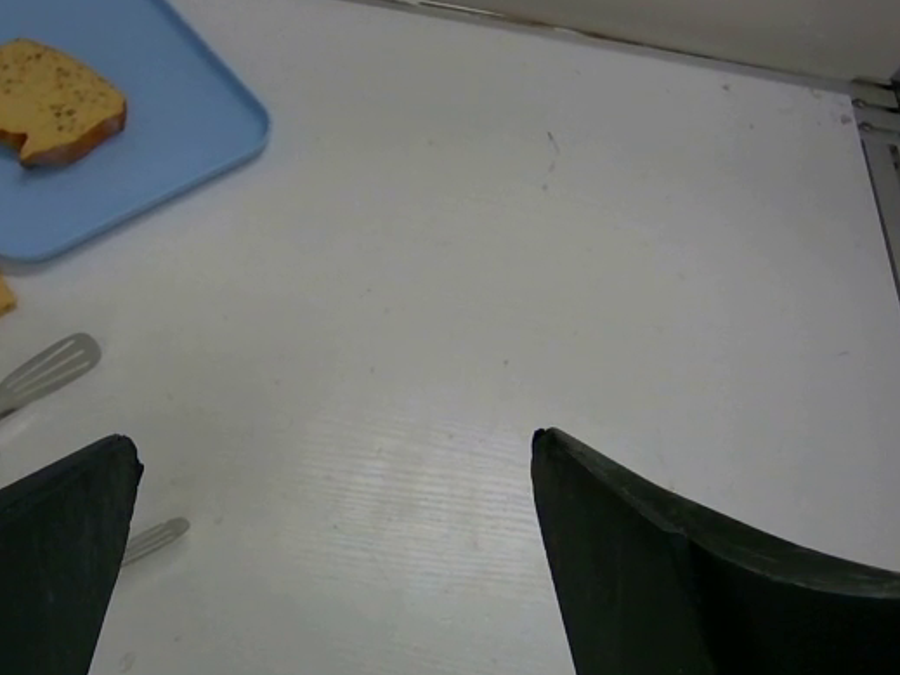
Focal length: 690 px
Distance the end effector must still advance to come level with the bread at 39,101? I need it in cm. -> Roughly 36.1 centimeters.
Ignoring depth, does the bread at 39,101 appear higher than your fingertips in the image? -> Yes.
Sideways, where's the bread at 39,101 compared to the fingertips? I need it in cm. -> It comes to 21.4 centimeters left.
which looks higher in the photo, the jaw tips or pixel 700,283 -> In the photo, pixel 700,283 appears higher than the jaw tips.
